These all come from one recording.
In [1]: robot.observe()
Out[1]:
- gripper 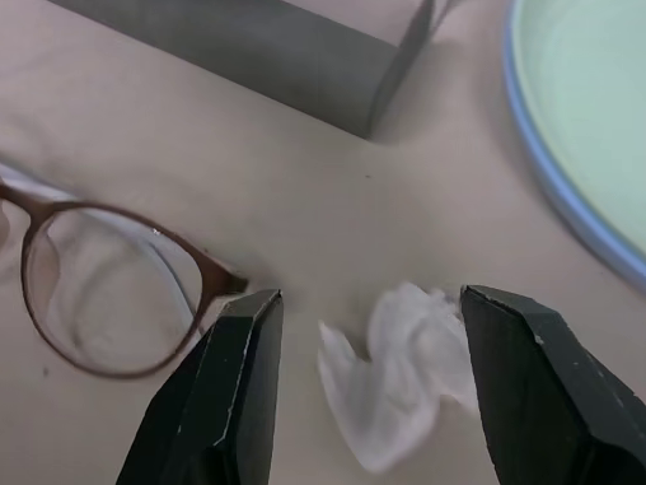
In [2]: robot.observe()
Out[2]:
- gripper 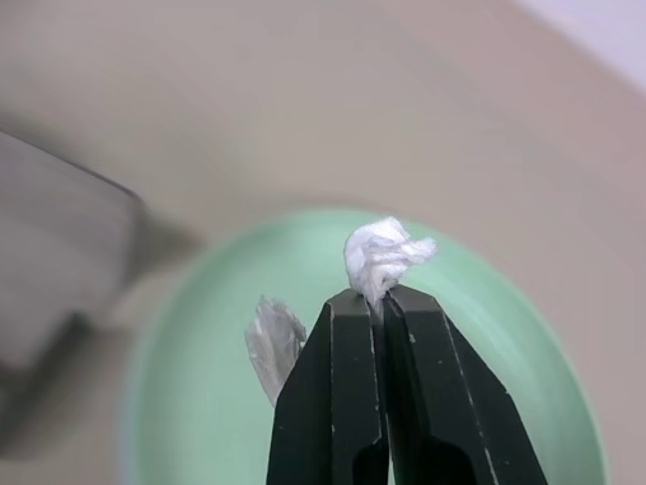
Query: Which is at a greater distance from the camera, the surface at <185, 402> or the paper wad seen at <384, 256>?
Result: The surface at <185, 402>
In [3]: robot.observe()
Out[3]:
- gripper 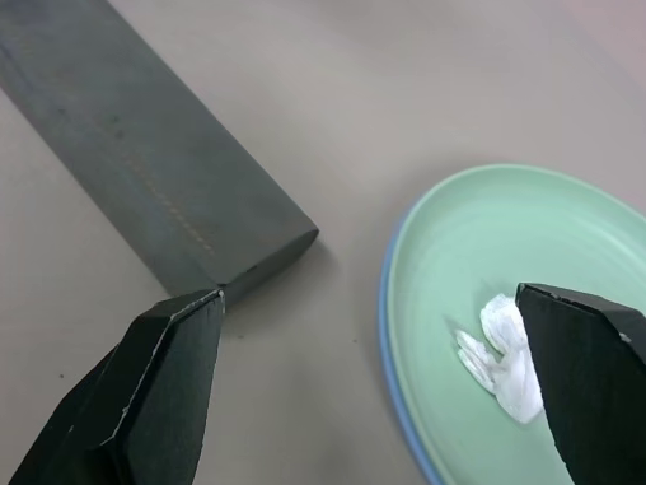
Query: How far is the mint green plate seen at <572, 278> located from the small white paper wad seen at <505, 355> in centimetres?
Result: About 7.5 cm
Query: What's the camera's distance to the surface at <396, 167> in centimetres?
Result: About 26.1 cm
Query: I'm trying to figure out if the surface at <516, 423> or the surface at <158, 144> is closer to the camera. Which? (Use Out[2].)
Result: The surface at <516, 423>
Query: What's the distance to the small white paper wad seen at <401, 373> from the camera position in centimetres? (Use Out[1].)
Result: About 14.6 cm
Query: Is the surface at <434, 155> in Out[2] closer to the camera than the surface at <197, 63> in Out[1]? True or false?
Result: False
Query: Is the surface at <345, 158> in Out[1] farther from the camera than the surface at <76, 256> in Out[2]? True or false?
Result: False
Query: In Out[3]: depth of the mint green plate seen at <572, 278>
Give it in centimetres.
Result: About 26.1 cm
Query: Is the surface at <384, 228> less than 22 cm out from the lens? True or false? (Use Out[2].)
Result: True
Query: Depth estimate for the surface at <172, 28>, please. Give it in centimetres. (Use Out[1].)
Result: About 16.7 cm
